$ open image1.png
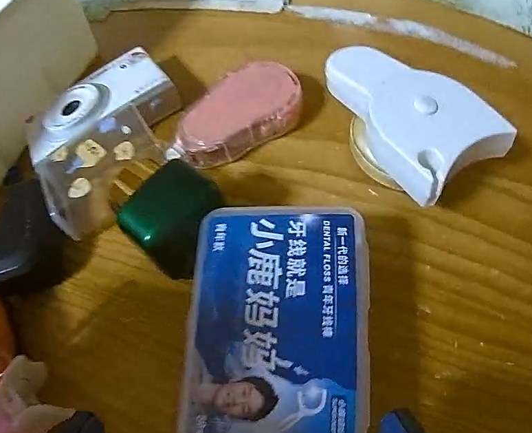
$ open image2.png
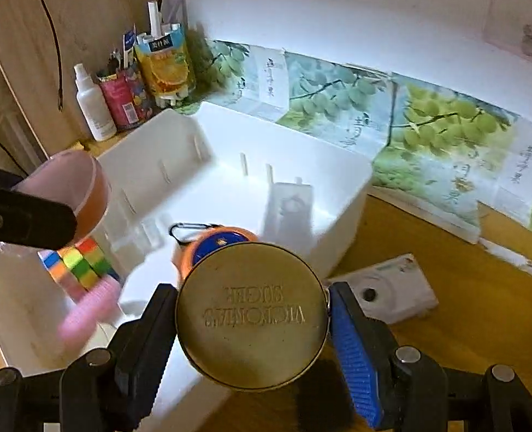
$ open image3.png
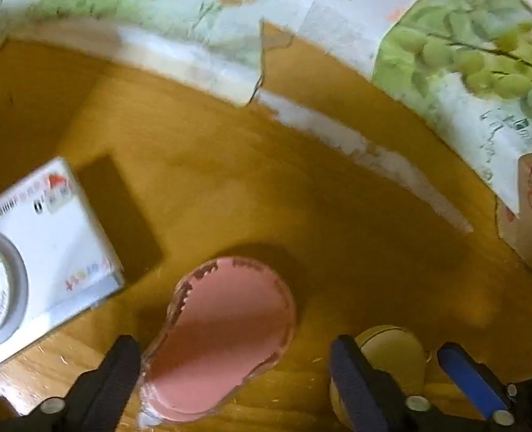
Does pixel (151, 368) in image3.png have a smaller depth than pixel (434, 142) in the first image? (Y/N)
Y

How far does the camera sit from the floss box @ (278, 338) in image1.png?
roughly 12.8cm

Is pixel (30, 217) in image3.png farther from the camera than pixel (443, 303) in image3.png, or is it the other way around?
pixel (443, 303) in image3.png

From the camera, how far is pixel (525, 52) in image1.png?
roughly 23.2cm

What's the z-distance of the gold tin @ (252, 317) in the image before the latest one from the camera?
roughly 10.9cm

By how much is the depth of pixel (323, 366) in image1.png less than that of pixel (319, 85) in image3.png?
4.3cm

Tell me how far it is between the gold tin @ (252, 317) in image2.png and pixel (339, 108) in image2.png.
roughly 37.9cm

